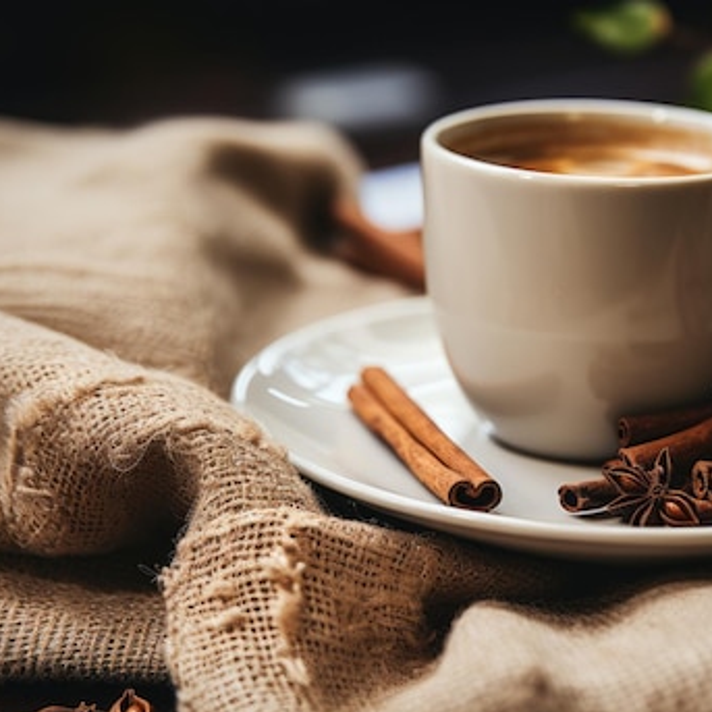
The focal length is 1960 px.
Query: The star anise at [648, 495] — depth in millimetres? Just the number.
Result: 390
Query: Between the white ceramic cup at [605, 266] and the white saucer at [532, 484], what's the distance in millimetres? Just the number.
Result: 50
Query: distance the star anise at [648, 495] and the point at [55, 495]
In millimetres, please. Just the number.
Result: 117
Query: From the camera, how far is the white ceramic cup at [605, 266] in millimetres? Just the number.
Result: 400
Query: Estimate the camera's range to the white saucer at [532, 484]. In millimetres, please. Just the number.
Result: 415
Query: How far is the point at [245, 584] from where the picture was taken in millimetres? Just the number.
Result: 364
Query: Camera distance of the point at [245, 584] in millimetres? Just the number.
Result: 364
